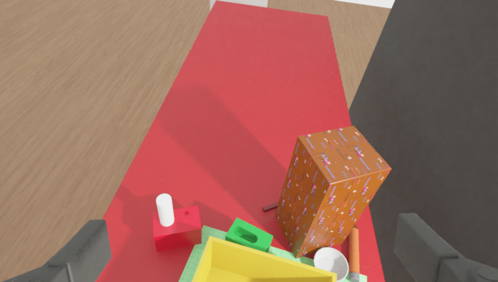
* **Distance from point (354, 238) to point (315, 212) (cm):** 17.8
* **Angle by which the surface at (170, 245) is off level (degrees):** 90
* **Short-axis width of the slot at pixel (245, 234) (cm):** 1.7
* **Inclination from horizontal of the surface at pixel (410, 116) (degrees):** 90
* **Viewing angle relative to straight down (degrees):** 46
